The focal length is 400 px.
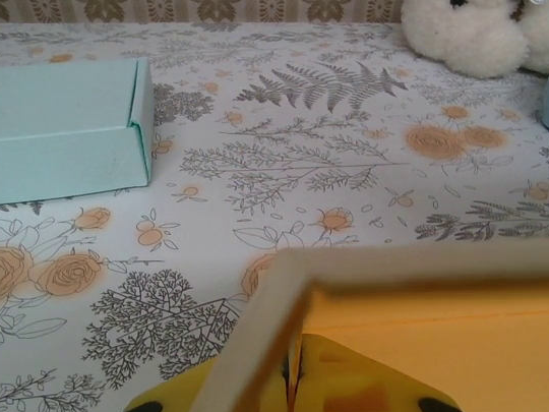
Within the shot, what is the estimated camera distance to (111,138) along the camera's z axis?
0.735 ft

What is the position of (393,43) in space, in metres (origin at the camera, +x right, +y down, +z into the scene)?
(0.135, -0.183, 0.445)

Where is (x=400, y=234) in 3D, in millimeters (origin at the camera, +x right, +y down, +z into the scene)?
(71, 16, 222)

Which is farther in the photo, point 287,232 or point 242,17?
point 242,17

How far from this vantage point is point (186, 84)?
1.172 feet

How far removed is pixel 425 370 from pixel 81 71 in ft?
0.91

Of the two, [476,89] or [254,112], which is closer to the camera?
[254,112]

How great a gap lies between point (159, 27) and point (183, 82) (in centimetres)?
15.4

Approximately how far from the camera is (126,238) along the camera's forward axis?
21.7 centimetres

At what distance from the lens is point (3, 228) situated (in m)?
0.22

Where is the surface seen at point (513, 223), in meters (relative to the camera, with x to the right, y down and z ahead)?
(0.142, 0.010, 0.230)

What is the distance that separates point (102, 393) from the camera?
6.13 inches

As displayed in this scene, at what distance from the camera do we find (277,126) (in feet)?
1.00

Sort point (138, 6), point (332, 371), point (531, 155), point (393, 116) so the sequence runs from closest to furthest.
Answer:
1. point (332, 371)
2. point (531, 155)
3. point (393, 116)
4. point (138, 6)

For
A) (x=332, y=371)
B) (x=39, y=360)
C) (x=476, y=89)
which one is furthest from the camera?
(x=476, y=89)

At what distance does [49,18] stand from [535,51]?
1.820ft

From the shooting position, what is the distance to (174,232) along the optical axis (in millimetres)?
221

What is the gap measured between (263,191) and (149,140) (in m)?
0.09

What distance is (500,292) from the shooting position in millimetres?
168

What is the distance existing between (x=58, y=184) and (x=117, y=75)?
3.43 inches

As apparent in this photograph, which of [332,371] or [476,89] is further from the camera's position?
[476,89]

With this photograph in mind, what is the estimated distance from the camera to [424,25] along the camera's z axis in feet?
1.25

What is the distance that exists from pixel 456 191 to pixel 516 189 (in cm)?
4.1
